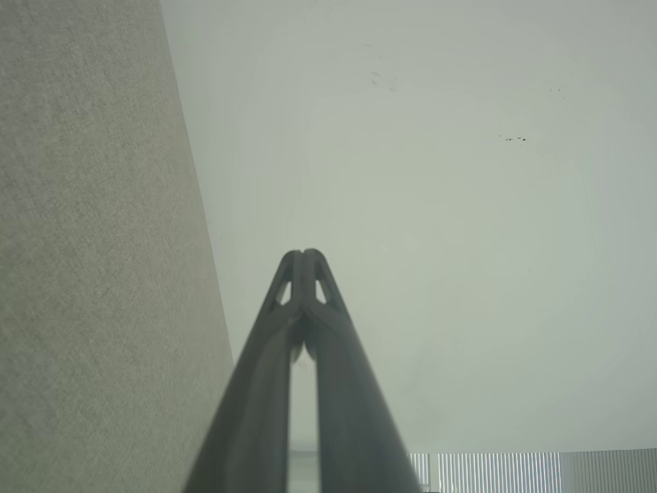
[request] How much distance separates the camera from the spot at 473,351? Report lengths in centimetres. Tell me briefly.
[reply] The spot at 473,351 is at a depth of 80.8 cm.
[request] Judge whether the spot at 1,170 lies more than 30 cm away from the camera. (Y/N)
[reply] N
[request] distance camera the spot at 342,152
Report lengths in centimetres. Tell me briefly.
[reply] In camera coordinates, the spot at 342,152 has a depth of 59.4 cm.
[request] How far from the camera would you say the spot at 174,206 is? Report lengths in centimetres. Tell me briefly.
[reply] The spot at 174,206 has a depth from the camera of 32.1 cm.
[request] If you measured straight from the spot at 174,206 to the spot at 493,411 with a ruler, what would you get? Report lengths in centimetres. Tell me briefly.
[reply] The spot at 174,206 and the spot at 493,411 are 95.8 cm apart.
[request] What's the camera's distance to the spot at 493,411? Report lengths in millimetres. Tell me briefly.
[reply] The spot at 493,411 has a depth from the camera of 910 mm.
